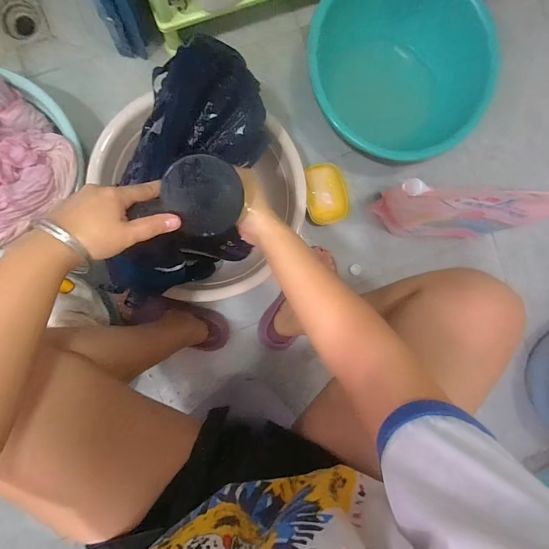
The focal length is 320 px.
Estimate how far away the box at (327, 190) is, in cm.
74.4
